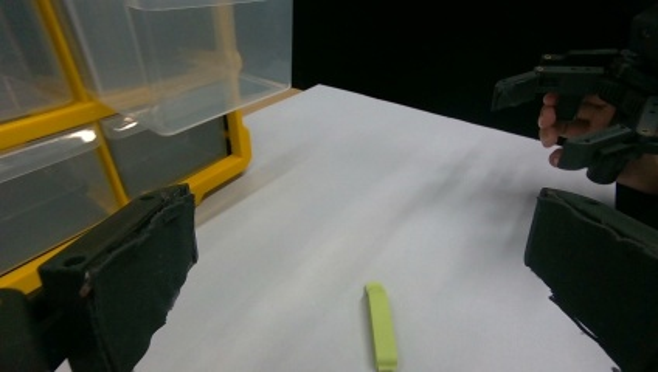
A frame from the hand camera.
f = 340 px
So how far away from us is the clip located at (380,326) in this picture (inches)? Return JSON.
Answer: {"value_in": 8.6}
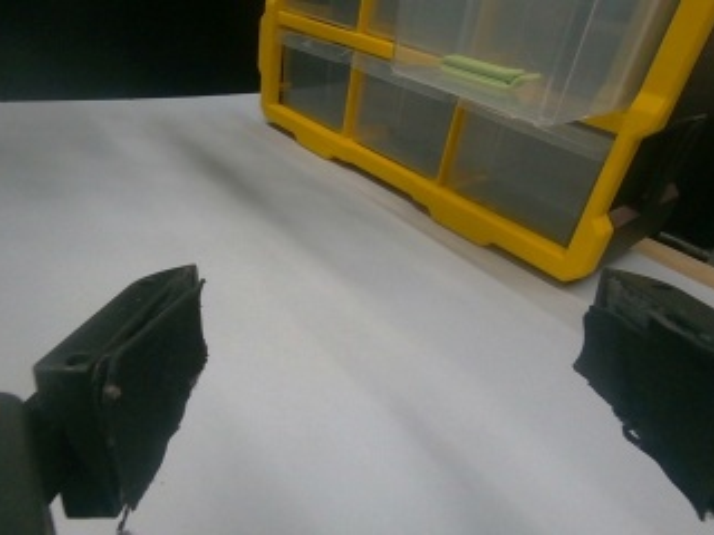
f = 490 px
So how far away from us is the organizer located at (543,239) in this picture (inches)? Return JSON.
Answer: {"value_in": 13.6}
